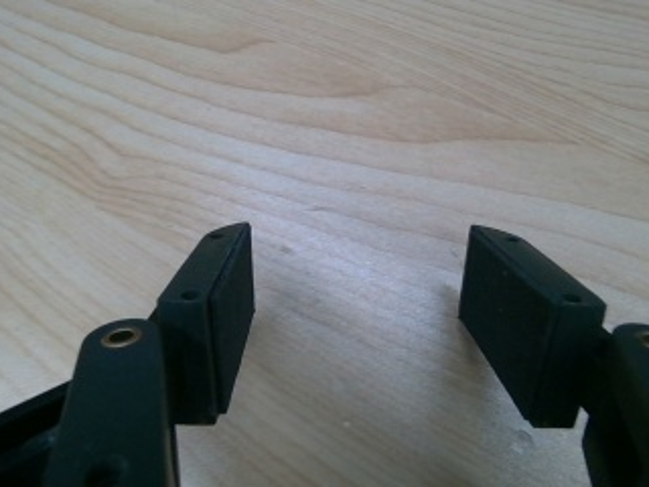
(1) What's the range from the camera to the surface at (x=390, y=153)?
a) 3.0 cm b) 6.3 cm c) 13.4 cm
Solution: c
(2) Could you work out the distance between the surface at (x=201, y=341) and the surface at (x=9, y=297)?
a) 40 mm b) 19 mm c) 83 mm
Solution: c
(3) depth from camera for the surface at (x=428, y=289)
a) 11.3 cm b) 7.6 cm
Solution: a
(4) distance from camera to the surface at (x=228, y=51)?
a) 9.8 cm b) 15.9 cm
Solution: b
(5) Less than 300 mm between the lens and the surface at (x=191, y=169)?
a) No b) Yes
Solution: b
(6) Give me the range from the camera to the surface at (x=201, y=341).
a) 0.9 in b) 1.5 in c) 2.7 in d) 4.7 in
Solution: c
